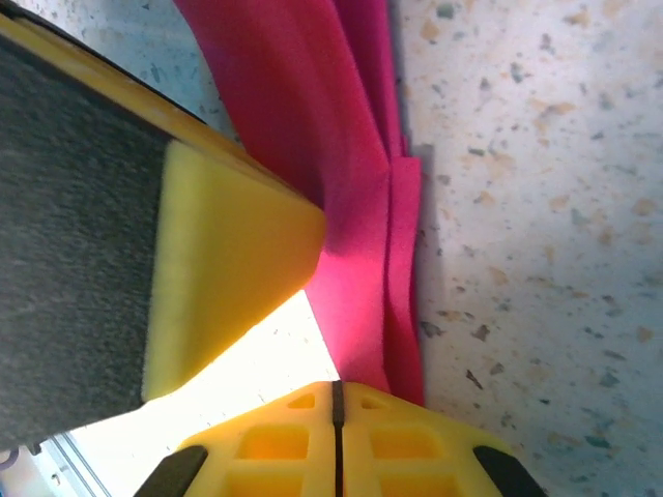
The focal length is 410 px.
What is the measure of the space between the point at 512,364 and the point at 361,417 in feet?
0.092

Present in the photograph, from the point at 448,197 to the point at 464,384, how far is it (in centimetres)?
3.6

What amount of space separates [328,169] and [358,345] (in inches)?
1.49

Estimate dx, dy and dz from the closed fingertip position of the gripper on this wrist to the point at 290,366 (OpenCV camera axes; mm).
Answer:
(-13, -4, 16)

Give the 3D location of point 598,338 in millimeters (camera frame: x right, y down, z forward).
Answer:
(40, 13, 61)

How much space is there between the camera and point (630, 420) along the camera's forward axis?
2.43 inches

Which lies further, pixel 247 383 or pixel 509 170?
pixel 247 383

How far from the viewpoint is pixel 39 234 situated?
0.139 ft

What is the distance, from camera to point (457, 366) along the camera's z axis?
0.078 metres

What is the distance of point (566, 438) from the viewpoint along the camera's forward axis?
0.069 metres

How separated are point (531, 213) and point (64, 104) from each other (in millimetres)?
62

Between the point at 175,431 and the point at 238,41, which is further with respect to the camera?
the point at 175,431

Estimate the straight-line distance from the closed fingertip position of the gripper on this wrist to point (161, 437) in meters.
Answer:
0.126

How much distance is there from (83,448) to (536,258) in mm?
314

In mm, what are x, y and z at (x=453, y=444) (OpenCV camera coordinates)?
(19, 30, 62)

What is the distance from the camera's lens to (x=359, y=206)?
78 millimetres

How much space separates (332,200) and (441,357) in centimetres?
3.8

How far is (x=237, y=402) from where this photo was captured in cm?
13.1

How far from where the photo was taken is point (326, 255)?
0.284 ft

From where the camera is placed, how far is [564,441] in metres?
0.069

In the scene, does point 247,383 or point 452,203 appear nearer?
point 452,203

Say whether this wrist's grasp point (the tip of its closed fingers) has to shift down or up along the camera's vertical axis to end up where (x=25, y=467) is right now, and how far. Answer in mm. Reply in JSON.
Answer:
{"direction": "down", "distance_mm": 175}

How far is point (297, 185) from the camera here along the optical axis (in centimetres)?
8.8

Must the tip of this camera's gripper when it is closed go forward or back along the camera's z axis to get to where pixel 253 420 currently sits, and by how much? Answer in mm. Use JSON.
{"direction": "back", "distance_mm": 22}

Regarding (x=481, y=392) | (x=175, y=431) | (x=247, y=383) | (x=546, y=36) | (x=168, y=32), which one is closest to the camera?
(x=546, y=36)

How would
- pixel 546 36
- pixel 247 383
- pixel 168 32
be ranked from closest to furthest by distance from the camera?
pixel 546 36 < pixel 168 32 < pixel 247 383

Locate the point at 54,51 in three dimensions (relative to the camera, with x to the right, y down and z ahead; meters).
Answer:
(-0.031, -0.023, 0.045)
